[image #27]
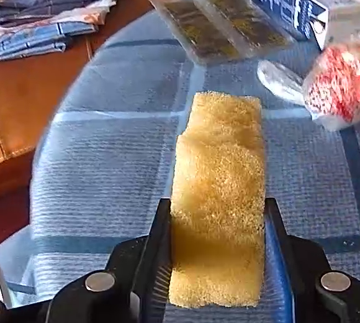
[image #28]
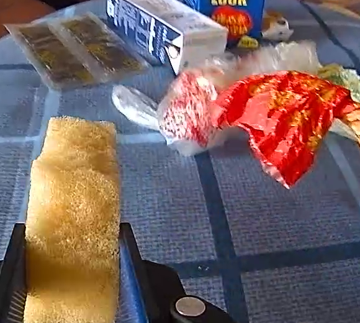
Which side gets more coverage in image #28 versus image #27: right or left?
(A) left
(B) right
B
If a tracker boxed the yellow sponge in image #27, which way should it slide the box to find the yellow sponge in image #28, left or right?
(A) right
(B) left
B
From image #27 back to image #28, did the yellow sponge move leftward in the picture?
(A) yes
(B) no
A
